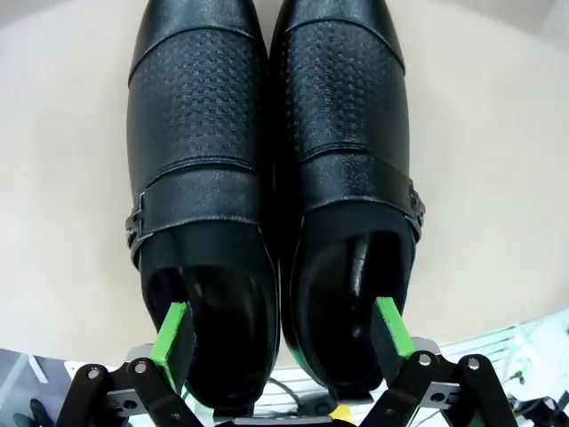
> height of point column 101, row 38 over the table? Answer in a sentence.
Its height is 0.0 centimetres.
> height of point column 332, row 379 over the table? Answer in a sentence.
It's 9.8 centimetres up.
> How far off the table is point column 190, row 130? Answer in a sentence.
It's 6.9 centimetres up.
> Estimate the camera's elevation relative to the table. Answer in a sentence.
It's 21.1 centimetres up.
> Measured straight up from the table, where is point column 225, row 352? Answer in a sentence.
It's 10.0 centimetres up.
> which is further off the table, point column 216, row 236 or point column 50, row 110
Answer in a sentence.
Point column 216, row 236 is higher.
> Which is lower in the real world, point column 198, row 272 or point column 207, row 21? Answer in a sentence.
It's point column 207, row 21.
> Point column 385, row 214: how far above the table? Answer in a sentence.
Its height is 9.6 centimetres.
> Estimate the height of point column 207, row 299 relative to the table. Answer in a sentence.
Its height is 10.2 centimetres.
